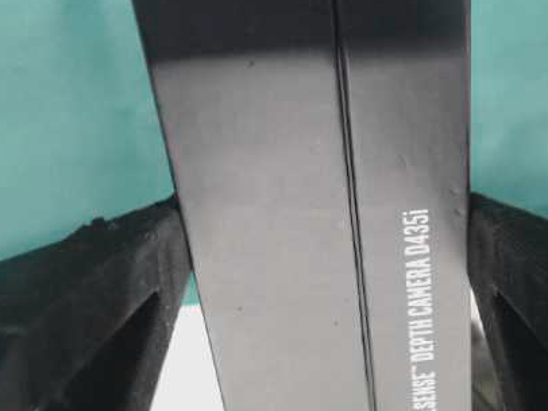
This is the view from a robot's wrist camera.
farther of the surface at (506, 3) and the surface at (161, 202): the surface at (506, 3)
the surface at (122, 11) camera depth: 17.8 inches
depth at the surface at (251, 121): 5.6 inches
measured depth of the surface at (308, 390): 6.8 inches
